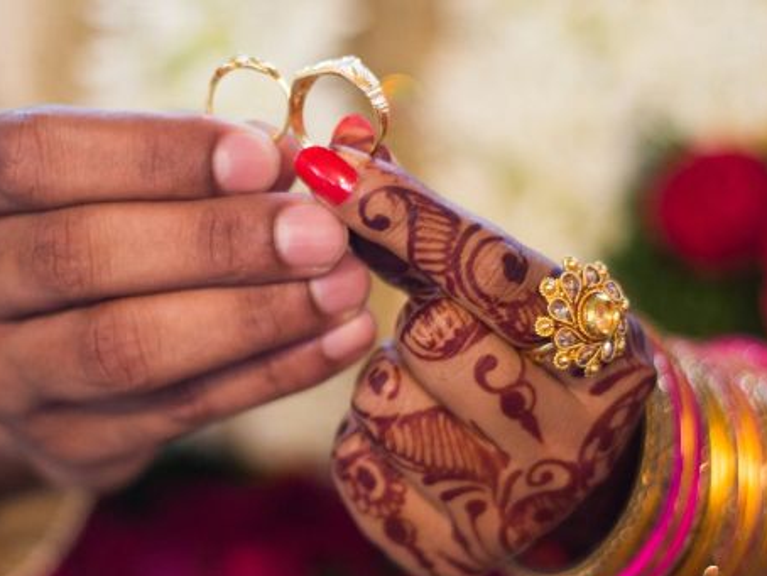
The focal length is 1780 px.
The camera sees the floral gold ring at (582, 318) at a depth of 38.2 cm.
A gripper closing on the floral gold ring at (582, 318) needs an opening of about 2.3 cm.
